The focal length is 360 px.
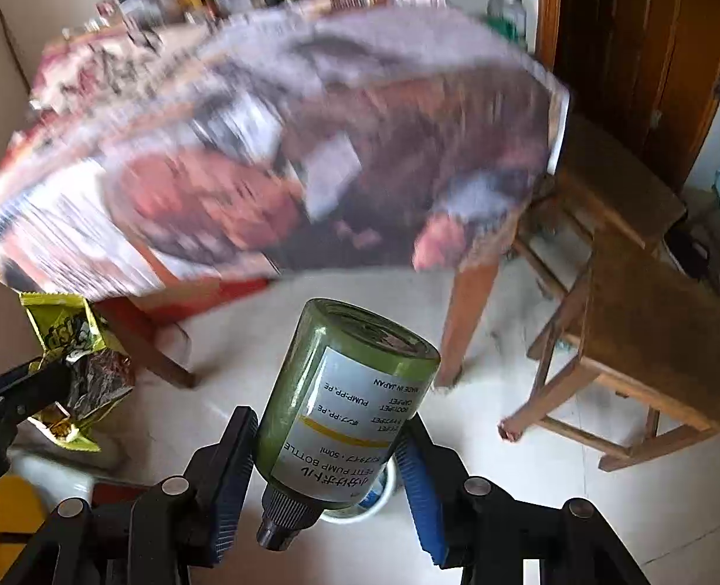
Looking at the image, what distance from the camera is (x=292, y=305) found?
0.99 m

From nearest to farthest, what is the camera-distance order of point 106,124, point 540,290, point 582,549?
point 582,549, point 106,124, point 540,290

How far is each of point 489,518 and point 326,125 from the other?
246mm

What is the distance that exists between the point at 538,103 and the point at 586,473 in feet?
2.73

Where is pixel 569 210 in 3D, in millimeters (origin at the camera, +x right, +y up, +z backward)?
(599, 244, -890)

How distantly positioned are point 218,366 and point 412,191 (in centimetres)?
80.0

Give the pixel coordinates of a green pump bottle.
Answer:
(350,393)

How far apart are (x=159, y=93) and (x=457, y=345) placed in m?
0.57

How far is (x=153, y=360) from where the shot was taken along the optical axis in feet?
2.38

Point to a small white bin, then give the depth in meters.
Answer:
(382, 498), 0.558 meters

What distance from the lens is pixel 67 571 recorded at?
35 millimetres

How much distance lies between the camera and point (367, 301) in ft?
3.19

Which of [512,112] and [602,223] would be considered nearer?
[512,112]

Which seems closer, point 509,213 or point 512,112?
point 512,112

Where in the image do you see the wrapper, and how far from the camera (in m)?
[68, 340], 0.136 m

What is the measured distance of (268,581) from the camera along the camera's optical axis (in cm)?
60.0

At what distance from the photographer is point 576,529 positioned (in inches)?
2.29

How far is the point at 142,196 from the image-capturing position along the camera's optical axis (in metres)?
0.28

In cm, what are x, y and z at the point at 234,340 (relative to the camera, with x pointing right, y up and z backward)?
(-34.4, -12.9, -94.8)

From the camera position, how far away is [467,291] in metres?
0.47
